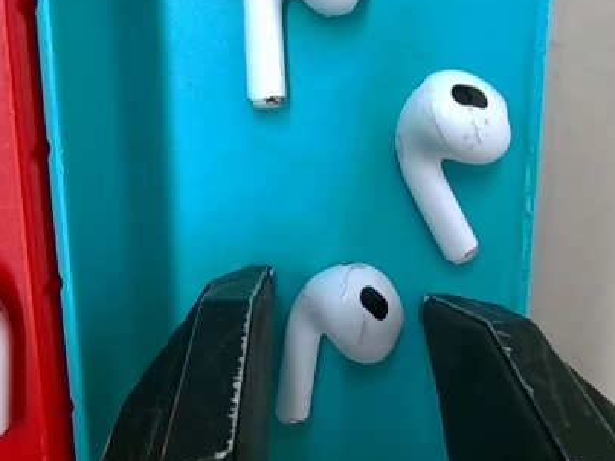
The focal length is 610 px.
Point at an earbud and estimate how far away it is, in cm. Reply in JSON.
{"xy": [336, 319], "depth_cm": 9.3}
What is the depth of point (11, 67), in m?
0.081
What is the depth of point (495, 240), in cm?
10.5
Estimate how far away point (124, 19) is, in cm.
9.7
